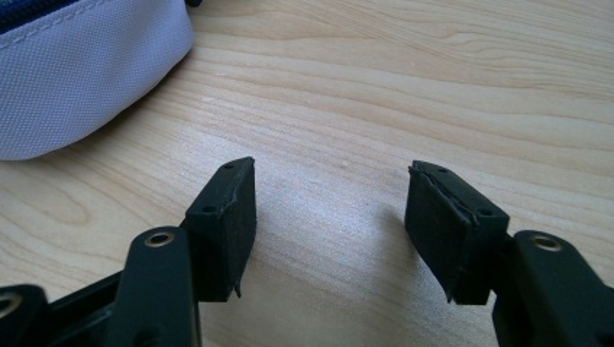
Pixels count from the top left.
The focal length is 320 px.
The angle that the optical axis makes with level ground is 60°.
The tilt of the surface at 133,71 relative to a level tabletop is 79°.
